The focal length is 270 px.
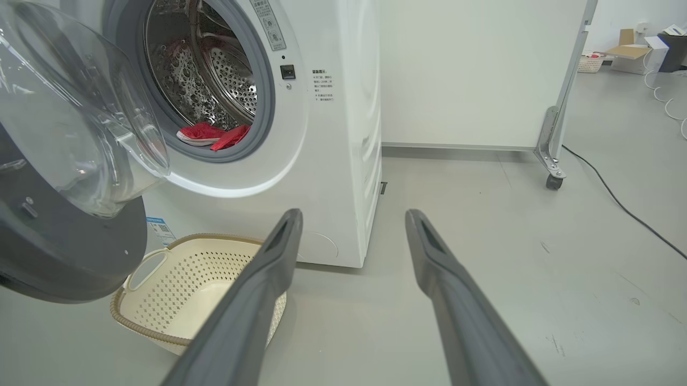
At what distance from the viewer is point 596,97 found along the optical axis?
1.446 m

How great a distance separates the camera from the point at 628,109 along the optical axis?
1.252m

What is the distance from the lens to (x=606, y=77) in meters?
1.781

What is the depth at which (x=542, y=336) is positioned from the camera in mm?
439

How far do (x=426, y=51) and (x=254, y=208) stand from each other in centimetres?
68.1

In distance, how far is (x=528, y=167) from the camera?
2.945ft

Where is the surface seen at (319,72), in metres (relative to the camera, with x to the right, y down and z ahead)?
(-0.032, -0.164, 0.363)

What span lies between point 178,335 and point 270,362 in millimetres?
202

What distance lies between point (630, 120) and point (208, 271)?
5.825 ft

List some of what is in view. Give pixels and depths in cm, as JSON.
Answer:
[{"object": "basket", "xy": [177, 284], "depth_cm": 54.7}]

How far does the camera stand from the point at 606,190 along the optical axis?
752mm

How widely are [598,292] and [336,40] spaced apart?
2.147 feet

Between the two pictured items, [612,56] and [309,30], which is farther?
[612,56]

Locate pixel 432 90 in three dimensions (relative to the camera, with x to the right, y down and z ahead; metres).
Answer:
(0.291, -0.326, 0.856)

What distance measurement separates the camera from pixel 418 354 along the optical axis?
0.439 m

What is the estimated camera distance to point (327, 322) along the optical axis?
0.502 meters

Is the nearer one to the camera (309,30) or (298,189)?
(309,30)

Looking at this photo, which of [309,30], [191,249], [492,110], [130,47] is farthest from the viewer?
[492,110]
